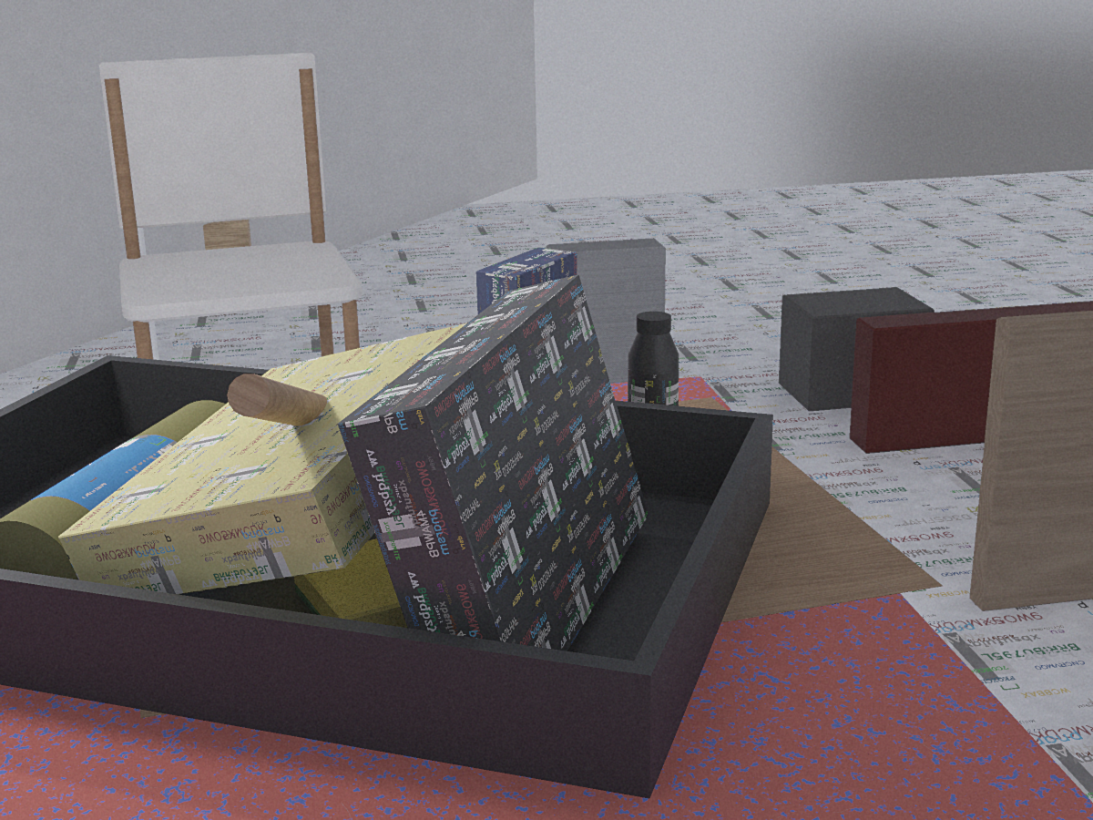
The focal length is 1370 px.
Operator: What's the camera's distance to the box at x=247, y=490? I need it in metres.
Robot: ~0.809 m
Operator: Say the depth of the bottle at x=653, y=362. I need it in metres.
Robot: ~1.174 m
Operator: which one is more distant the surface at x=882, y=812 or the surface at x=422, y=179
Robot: The surface at x=422, y=179
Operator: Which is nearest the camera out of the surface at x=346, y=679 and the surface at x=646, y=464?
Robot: The surface at x=346, y=679
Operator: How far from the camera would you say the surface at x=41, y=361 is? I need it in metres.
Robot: ~3.685 m
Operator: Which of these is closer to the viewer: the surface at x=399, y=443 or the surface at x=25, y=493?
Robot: The surface at x=399, y=443
